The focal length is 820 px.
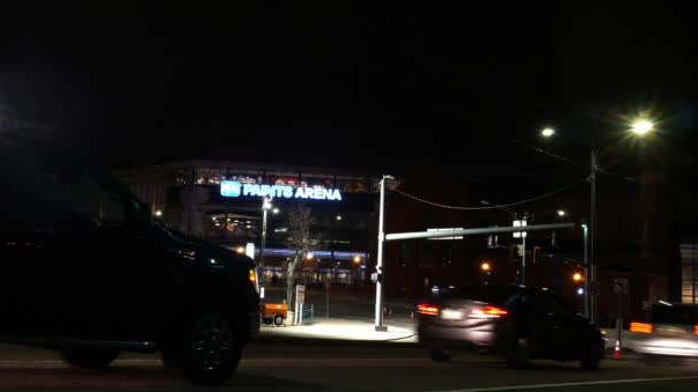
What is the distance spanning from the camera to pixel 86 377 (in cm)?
852

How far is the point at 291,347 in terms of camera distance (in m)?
18.1

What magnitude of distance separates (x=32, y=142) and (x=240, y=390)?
10.0 feet

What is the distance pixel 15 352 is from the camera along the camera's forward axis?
11892 millimetres

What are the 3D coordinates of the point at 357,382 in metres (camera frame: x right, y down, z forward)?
(0.09, 2.15, 9.48)

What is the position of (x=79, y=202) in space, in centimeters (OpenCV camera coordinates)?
(-231, 6, 704)

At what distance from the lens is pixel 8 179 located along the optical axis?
22.3ft

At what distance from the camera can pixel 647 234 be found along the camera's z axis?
60.9 metres

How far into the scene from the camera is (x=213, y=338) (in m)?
8.06

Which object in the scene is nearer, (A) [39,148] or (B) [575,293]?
(A) [39,148]

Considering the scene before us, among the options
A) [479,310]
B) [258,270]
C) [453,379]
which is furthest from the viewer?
[258,270]

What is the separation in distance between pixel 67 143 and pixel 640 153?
56.4m

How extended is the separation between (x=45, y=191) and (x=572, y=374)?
8603 mm

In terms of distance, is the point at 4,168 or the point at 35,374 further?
the point at 35,374

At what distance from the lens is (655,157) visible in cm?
5911

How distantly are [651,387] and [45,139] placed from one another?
25.2 ft

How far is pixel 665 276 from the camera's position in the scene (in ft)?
190

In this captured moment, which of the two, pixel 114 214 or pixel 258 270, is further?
pixel 258 270

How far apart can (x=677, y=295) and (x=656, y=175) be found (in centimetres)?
868

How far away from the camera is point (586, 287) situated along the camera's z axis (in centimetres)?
3468

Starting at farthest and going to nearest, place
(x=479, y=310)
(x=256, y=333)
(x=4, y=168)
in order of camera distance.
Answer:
(x=479, y=310), (x=256, y=333), (x=4, y=168)

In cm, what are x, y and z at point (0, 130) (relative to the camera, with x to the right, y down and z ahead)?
(-301, -57, 711)

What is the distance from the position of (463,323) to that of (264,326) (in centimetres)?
2888
